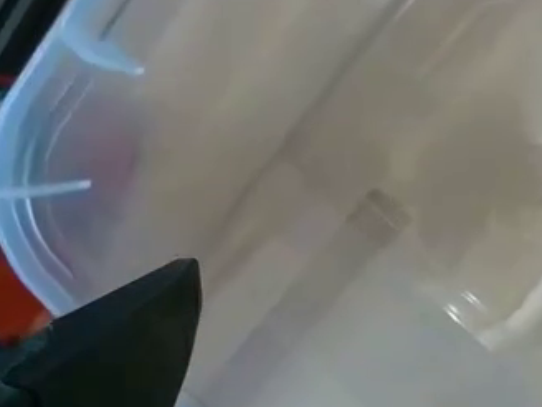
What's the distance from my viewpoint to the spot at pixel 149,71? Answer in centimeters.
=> 27.3
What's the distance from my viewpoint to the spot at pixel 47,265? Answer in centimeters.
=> 14.4
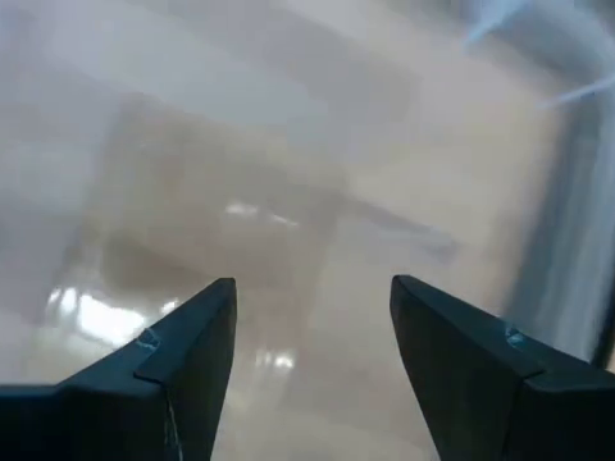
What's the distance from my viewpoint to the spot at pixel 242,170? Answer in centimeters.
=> 24.0
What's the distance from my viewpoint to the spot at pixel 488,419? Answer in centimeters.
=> 6.8
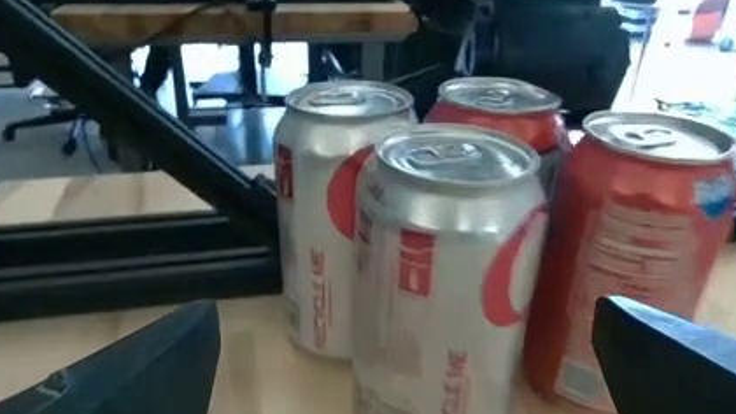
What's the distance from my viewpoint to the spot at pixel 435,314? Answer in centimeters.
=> 18.7
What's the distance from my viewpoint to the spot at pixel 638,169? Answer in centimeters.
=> 20.1
